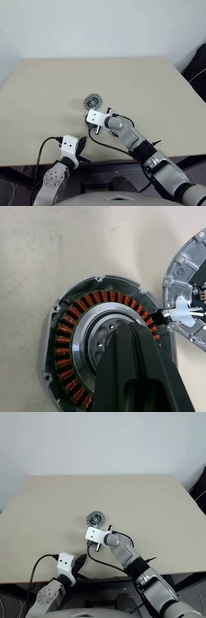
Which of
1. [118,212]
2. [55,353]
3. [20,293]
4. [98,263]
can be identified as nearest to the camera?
[55,353]

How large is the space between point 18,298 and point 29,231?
0.053 m

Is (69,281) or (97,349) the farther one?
(69,281)

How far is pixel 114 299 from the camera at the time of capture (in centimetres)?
11.6

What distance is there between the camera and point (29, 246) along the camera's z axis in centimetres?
12.2

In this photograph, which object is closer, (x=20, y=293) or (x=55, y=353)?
(x=55, y=353)

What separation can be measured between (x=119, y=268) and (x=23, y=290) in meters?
0.085

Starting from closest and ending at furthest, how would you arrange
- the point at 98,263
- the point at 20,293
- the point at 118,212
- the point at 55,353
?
the point at 55,353
the point at 20,293
the point at 98,263
the point at 118,212

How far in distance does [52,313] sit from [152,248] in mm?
147

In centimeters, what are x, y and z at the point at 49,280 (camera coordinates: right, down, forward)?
(-3.8, -2.0, 12.2)

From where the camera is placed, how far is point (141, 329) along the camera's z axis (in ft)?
0.268

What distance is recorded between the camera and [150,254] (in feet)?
0.602

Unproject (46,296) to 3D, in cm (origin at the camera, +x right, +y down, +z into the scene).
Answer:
(-3.9, -0.8, 11.8)

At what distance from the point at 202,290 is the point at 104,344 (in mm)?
77

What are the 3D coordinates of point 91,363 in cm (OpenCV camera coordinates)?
(-0.6, 3.0, 9.4)

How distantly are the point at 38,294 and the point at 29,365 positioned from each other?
4.5cm

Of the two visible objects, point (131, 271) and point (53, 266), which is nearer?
point (53, 266)

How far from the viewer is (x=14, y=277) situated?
0.365 feet

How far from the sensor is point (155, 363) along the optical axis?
6.0cm

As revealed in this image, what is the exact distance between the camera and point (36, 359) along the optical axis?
0.339ft

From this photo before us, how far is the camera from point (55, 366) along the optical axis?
8.8cm

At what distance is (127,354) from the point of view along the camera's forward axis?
6.3 cm

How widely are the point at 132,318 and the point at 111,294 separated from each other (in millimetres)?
22
